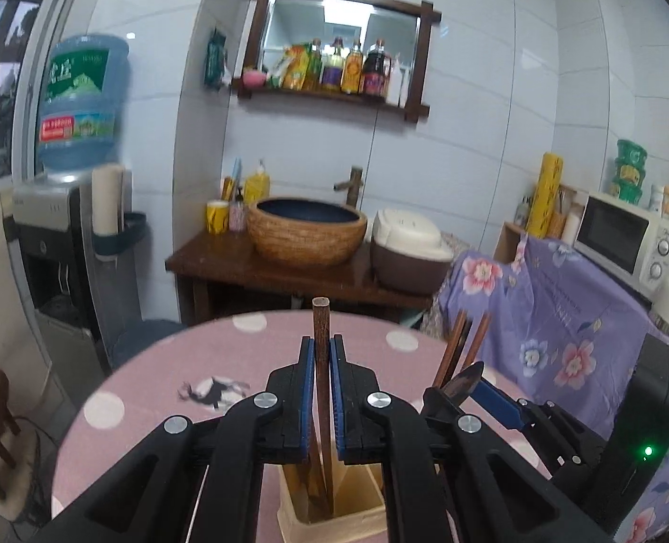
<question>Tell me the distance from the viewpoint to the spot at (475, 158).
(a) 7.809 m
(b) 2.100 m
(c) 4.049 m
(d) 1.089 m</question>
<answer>d</answer>
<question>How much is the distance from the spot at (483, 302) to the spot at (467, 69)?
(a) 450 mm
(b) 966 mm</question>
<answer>b</answer>
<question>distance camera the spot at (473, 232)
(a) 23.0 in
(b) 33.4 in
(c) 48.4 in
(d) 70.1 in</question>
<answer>c</answer>
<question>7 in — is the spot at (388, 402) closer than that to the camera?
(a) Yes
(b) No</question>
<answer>a</answer>
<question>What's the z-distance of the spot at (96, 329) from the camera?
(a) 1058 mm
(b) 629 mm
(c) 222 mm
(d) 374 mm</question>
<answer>b</answer>
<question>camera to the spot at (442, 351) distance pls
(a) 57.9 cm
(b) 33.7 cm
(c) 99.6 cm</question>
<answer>a</answer>
